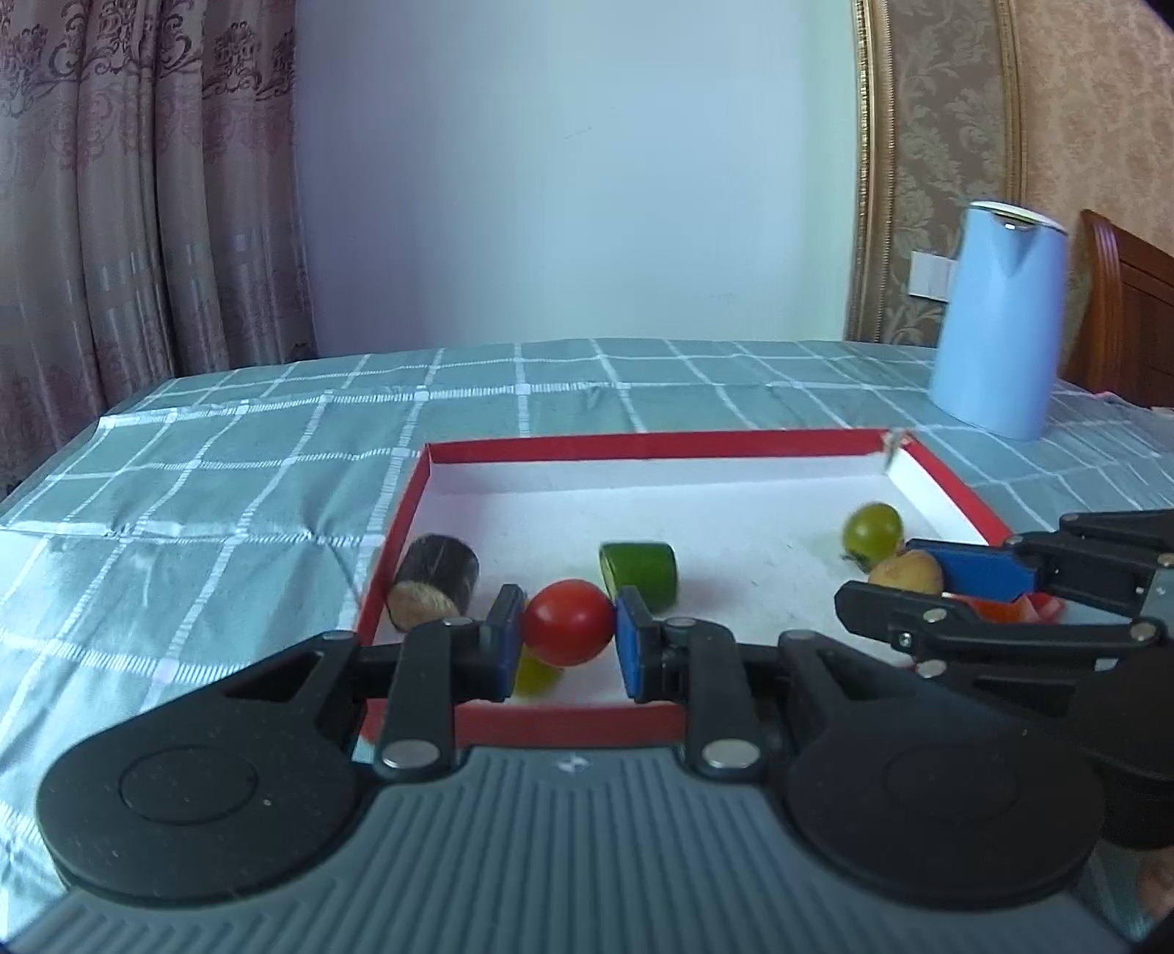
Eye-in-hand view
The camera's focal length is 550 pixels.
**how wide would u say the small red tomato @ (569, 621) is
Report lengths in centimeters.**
Approx. 2.5 centimeters.

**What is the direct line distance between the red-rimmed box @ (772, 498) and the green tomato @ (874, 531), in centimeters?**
Approx. 7.9 centimeters.

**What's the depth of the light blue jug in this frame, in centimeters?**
Approx. 41.0 centimeters.

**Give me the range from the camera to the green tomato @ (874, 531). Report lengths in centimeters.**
Approx. 24.8 centimeters.

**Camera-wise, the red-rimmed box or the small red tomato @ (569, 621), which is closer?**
The small red tomato.

